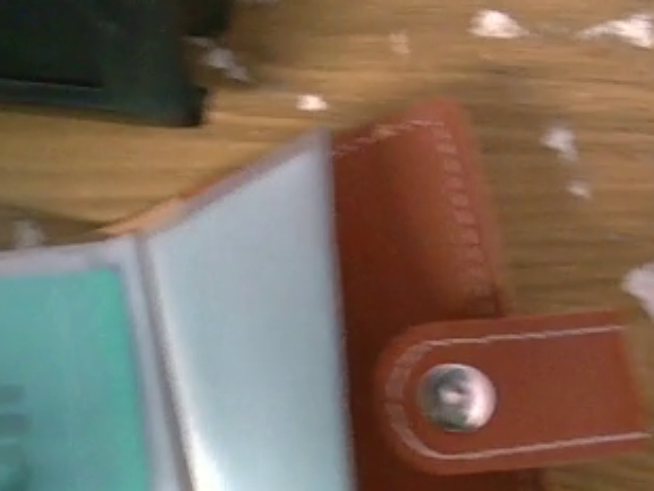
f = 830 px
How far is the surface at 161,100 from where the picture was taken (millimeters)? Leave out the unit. 142
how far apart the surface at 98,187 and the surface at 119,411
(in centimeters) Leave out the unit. 5.0
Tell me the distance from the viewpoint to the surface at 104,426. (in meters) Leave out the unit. 0.162
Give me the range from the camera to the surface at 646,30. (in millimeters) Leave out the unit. 152
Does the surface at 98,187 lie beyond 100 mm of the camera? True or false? true
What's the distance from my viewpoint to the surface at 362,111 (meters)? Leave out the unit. 0.166
